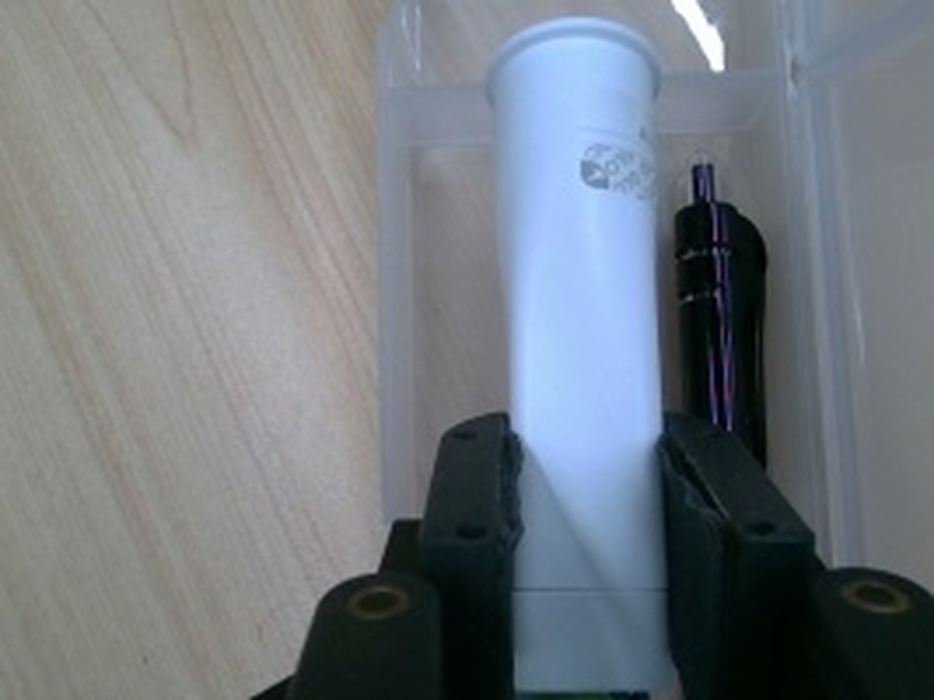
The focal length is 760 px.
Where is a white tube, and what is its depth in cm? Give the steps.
Position in the image: (575, 71)
Edge pixels: (513, 355), (656, 352)
Size in the image = sqrt((656 - 513)^2 + (355 - 352)^2) = 143 px
Real size: about 1.8 cm
Depth = focal length * real size / size in the image = 760 * 1.8 / 143 = 9.6 cm
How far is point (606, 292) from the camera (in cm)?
9.6
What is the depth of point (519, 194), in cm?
10.3
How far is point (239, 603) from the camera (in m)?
0.144
